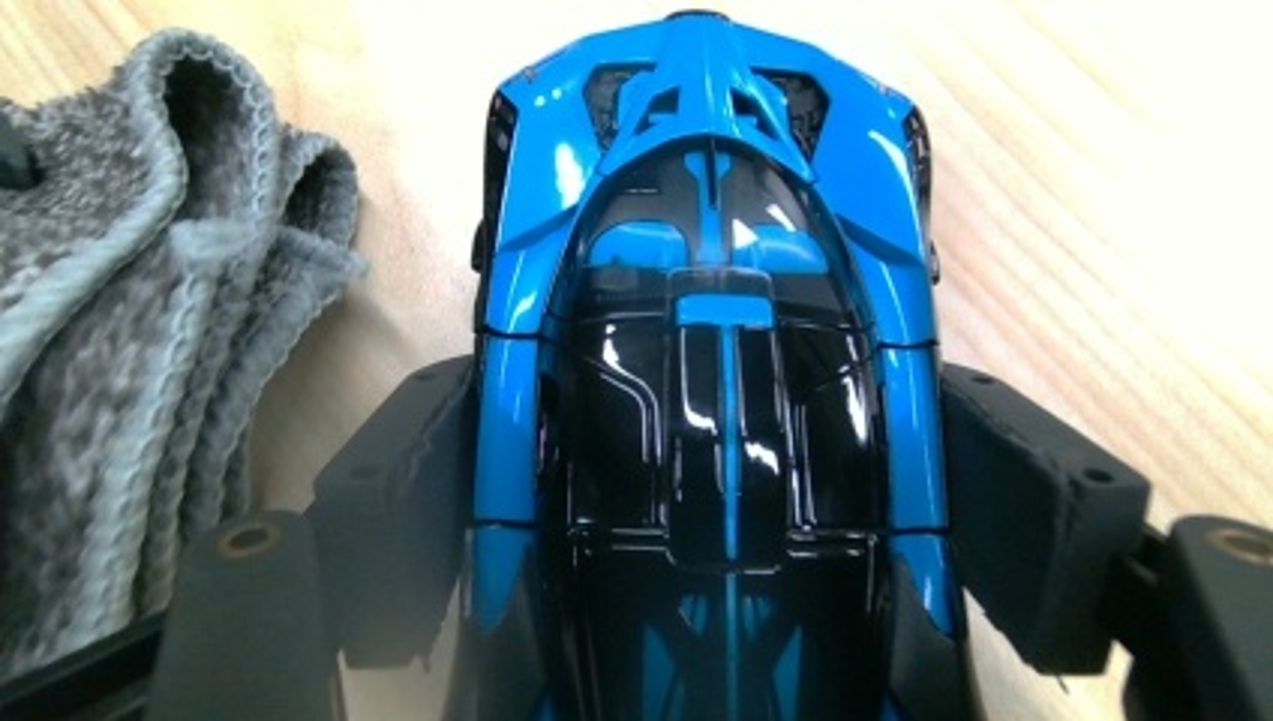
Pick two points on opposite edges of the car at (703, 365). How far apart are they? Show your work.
Physical size ~ 5.6 cm
Edges: (478, 365), (938, 365)
Apparent size = 938 - 478 = 460 px
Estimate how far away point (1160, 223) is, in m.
0.119
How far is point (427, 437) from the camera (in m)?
0.070
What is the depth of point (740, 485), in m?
0.069
